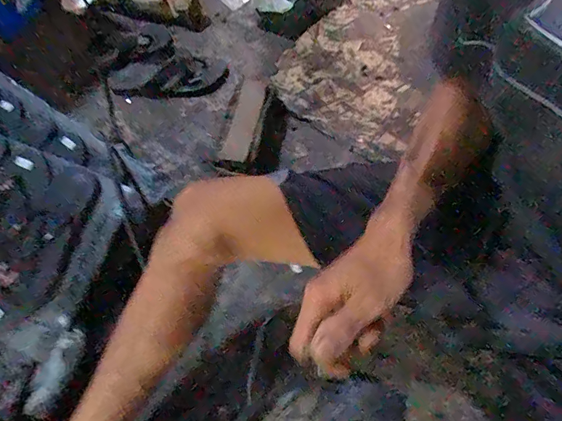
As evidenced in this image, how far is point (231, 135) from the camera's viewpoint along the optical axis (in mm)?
730

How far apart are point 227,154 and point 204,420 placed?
17.46 inches

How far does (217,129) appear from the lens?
2.467 feet

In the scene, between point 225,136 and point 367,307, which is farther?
point 225,136

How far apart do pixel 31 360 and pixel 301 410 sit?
1.266ft

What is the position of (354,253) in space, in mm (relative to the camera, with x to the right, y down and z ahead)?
(65, 38, 333)

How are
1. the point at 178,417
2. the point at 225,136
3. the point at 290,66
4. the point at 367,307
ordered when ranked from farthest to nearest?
the point at 290,66, the point at 225,136, the point at 178,417, the point at 367,307

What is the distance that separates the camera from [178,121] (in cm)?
79.8

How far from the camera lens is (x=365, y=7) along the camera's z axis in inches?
35.87

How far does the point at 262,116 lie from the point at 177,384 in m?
0.501

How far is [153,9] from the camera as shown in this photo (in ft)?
2.946

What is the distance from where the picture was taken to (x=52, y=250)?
51.6 cm

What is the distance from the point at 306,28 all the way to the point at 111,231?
62.1 cm

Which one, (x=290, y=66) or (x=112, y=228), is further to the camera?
(x=290, y=66)

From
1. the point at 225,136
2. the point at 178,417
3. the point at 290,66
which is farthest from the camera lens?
the point at 290,66

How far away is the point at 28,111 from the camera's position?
0.643m

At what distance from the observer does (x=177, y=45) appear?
2.895ft

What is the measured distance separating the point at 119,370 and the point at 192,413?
121 millimetres

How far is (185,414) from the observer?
20.82 inches

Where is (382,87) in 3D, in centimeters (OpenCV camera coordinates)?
(21.8, -26.4, 81.0)

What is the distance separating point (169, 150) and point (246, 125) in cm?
16.4

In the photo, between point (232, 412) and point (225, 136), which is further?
point (225, 136)

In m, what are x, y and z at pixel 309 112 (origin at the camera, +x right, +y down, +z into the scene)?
(0.059, -0.203, 0.784)
